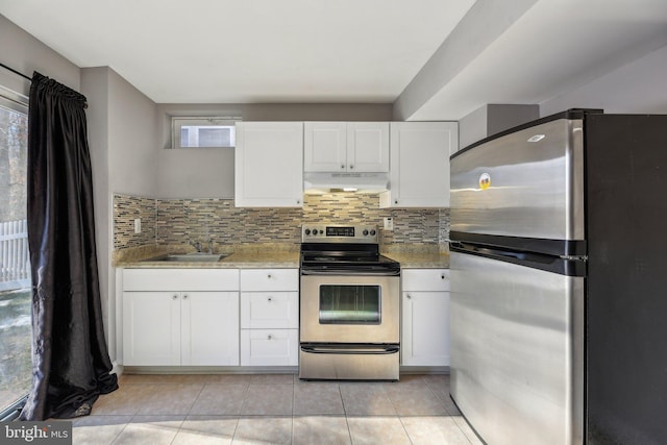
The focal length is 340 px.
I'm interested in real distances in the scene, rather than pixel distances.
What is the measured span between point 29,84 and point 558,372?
2.99m

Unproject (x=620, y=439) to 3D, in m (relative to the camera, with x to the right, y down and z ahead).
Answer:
(1.01, 0.76, 1.21)

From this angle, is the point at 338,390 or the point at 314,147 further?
the point at 314,147

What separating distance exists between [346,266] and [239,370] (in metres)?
1.15

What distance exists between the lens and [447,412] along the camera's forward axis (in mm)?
2133

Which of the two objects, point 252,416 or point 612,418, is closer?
point 612,418

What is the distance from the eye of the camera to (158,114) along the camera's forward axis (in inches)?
122

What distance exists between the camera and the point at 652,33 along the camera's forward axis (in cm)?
146

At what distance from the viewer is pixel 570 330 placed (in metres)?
1.21

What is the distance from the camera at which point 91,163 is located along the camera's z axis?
2.40 m

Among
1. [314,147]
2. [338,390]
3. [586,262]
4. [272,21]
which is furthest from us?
[314,147]

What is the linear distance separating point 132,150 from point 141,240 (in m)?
0.73

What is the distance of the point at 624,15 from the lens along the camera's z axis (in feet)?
4.36

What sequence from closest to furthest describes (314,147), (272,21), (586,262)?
1. (586,262)
2. (272,21)
3. (314,147)

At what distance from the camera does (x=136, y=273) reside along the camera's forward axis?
8.23 feet

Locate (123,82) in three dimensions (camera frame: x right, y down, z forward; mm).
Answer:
(-1588, -1056, 2596)

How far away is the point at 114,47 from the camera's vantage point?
213 centimetres

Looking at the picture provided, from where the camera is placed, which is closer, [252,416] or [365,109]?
[252,416]

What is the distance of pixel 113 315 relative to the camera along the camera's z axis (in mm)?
2486

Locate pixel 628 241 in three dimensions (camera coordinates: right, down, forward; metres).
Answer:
(1.03, 0.07, 1.20)

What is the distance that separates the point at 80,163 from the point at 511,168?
8.34ft

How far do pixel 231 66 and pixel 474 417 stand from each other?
8.55 feet

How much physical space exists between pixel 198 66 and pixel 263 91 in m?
0.57
